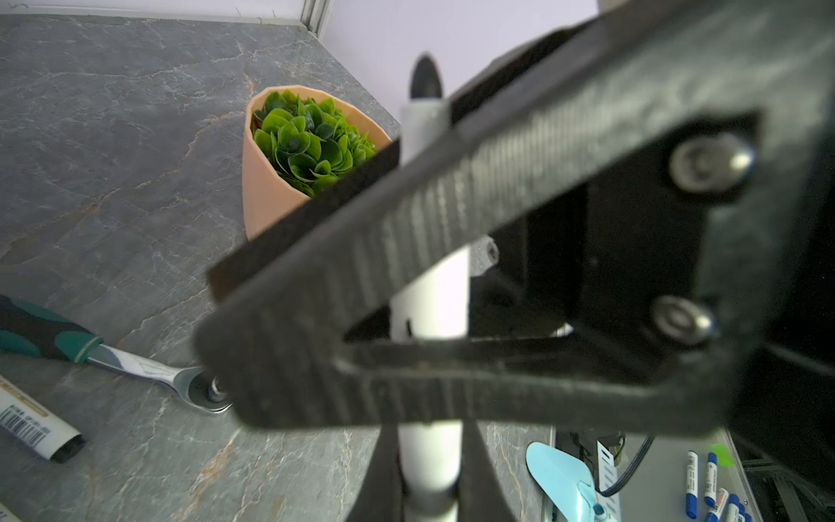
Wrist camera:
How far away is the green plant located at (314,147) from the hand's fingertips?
20.1 centimeters

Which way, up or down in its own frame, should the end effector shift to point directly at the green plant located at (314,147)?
up

